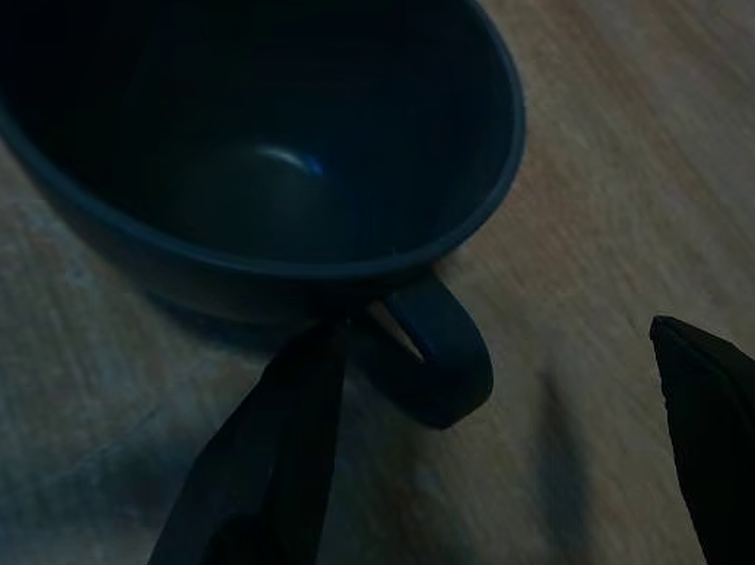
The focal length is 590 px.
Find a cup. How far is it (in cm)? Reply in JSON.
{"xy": [308, 197], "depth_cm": 15.4}
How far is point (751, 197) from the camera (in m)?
0.244
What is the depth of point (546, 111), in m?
0.216
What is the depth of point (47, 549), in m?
0.110
